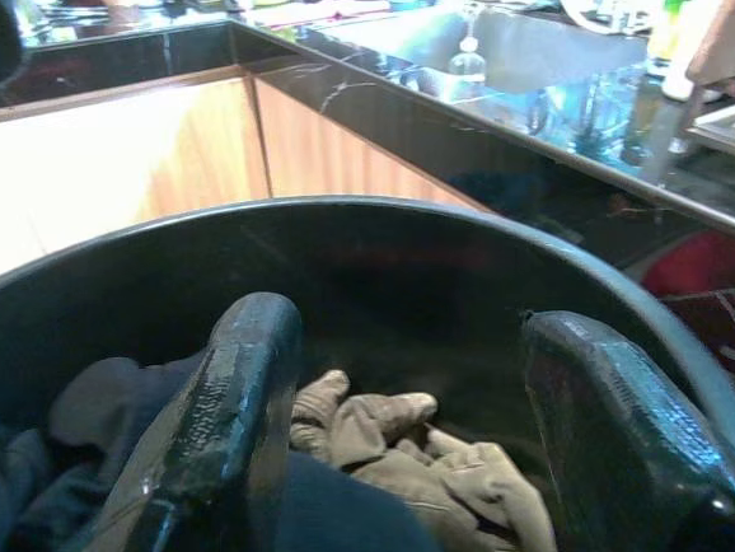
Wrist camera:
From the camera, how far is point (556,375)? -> 8.6 centimetres
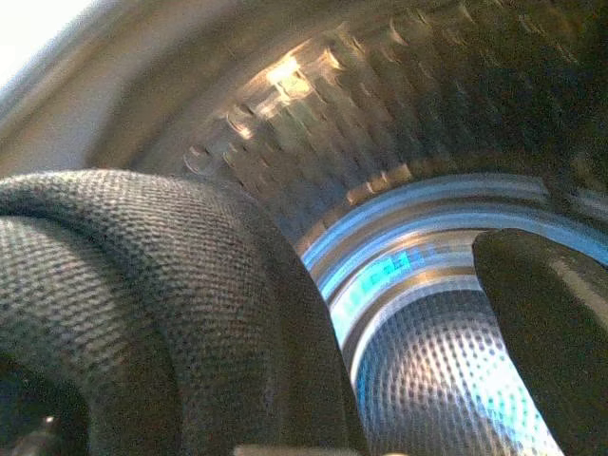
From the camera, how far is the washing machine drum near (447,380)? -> 50.8 centimetres
